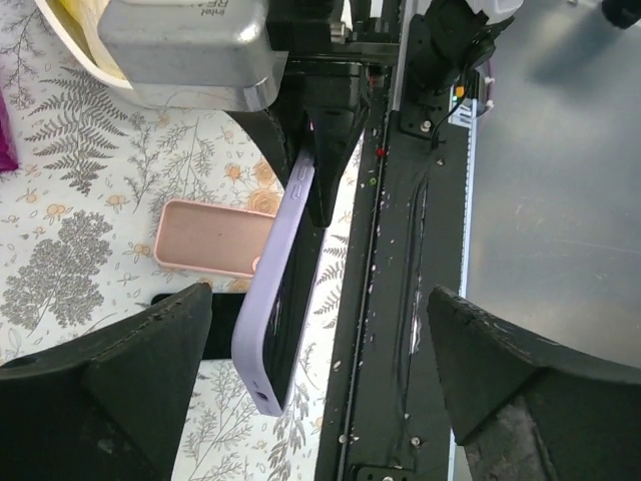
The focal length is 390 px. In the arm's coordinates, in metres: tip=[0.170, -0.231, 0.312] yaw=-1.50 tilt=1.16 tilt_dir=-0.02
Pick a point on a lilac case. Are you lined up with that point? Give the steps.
Lilac case: at (252, 323)
Where the gripper would land if lowered straight down: (295, 308)
Gap right in the image ≈ -0.023 m
Gap up in the image ≈ -0.011 m
Image right, in the arm's axes = (cos(yaw), sin(yaw)) = (cos(-1.50), sin(-1.50)) = (0.071, -0.997)
Image up, in the arm's axes = (-sin(yaw), cos(yaw)) = (0.997, 0.071)
Move = gap right × image right + gap up × image up = -0.023 × (0.071, -0.997) + (-0.011) × (0.997, 0.071) = (-0.013, 0.022) m
Goal = tip + move = (0.170, -0.231) + (-0.013, 0.022) = (0.157, -0.209) m
Distance to move = √((-0.013)² + 0.022²) = 0.026 m
Lined up (within 0.02 m)? 0.026 ≥ 0.02, so no
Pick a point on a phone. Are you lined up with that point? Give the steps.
Phone: at (225, 305)
Where the gripper would land if lowered straight down: (295, 308)
Gap right in the image ≈ -0.035 m
Gap up in the image ≈ 0.031 m
Image right, in the arm's axes = (cos(yaw), sin(yaw)) = (cos(-1.50), sin(-1.50)) = (0.071, -0.997)
Image up, in the arm's axes = (-sin(yaw), cos(yaw)) = (0.997, 0.071)
Move = gap right × image right + gap up × image up = -0.035 × (0.071, -0.997) + 0.031 × (0.997, 0.071) = (0.028, 0.037) m
Goal = tip + move = (0.170, -0.231) + (0.028, 0.037) = (0.198, -0.194) m
Distance to move = √(0.028² + 0.037²) = 0.046 m
Lined up (within 0.02 m)? 0.046 ≥ 0.02, so no
